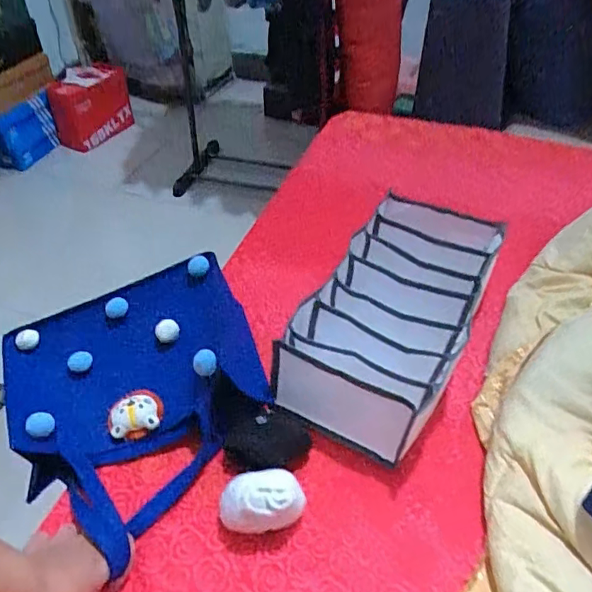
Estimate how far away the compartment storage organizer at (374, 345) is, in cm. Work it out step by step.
Edges: (440, 208), (327, 435)
Physical span ≈ 32.6 cm
Span in the image = √((440 - 327)² + (435 - 208)²) = 254 px
Focal length ≈ 530 px
Depth = focal length · physical span / span in the image = 530 · 32.6 / 254 = 68.0 cm
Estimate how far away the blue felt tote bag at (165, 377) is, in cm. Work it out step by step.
Edges: (10, 447), (256, 347)
Physical span ≈ 30.9 cm
Span in the image = √((256 - 10)² + (447 - 347)²) = 266 px
Depth = focal length · physical span / span in the image = 530 · 30.9 / 266 = 61.6 cm
